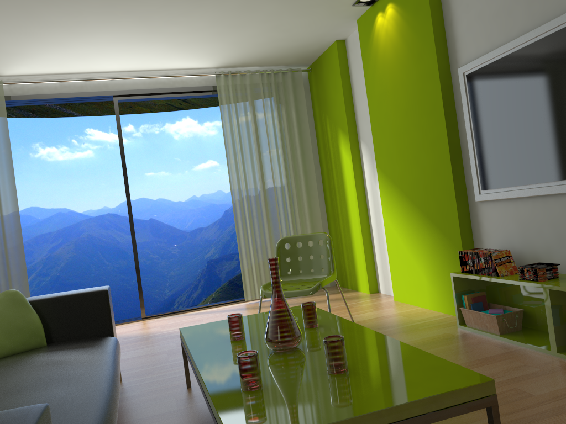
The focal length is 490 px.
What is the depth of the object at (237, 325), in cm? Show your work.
Edges: (234, 313), (238, 340)
Actual size ≈ 13.6 cm
Size in pixels = √((238 - 234)² + (340 - 313)²) = 27 px
Depth = focal length · actual size / size in pixels = 490 · 13.6 / 27 = 246.8 cm
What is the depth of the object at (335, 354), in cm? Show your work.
Edges: (333, 335), (338, 374)
Actual size ≈ 14.1 cm
Size in pixels = √((338 - 333)² + (374 - 335)²) = 39 px
Depth = focal length · actual size / size in pixels = 490 · 14.1 / 39 = 177.2 cm
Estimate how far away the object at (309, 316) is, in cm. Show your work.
Edges: (307, 301), (311, 328)
Actual size ≈ 13.7 cm
Size in pixels = √((311 - 307)² + (328 - 301)²) = 27 px
Depth = focal length · actual size / size in pixels = 490 · 13.7 / 27 = 248.6 cm
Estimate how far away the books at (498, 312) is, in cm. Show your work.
Edges: (481, 312), (512, 312)
Actual size ≈ 19.5 cm
Size in pixels = 512 - 481 = 31 px
Depth = focal length · actual size / size in pixels = 490 · 19.5 / 31 = 308.2 cm
